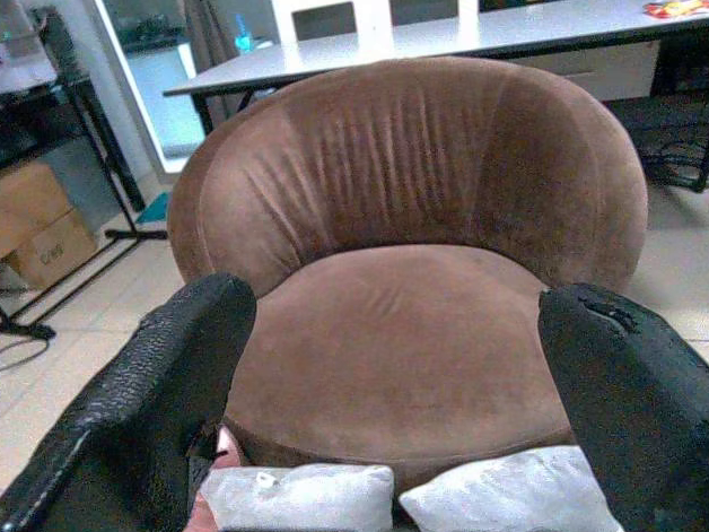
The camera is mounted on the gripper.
the surface at <531, 249> z distance from camera (cm): 86
the surface at <575, 261> z distance from camera (cm): 78
the surface at <244, 71> z distance from camera (cm): 128
the surface at <464, 514> z distance from camera (cm): 54
the surface at <672, 389> z distance from camera (cm): 6
